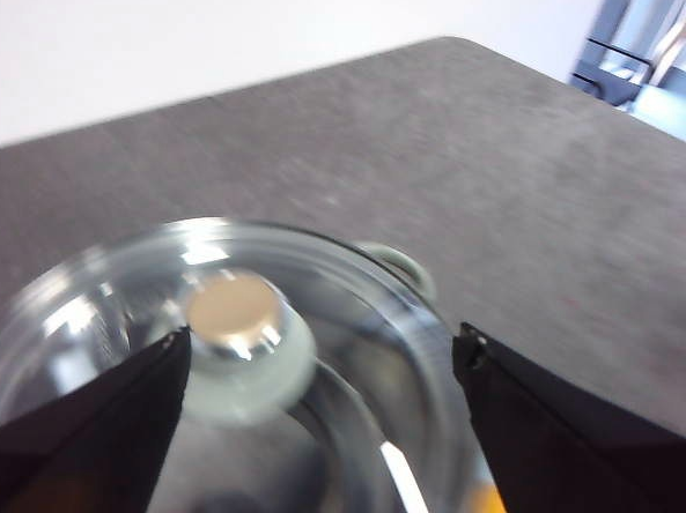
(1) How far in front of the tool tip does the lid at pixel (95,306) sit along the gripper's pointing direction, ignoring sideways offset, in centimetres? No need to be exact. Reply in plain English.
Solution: Along where the gripper points, the separation between its tips and the lid at pixel (95,306) is 15 centimetres.
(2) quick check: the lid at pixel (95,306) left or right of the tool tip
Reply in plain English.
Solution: With respect to the fingers, the lid at pixel (95,306) is located on the left.
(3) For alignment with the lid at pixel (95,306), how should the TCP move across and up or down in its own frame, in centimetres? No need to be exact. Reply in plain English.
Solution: The in-plane displacement from the gripper axis to the lid at pixel (95,306) amounts to 13 centimetres to the left and 7 centimetres down.
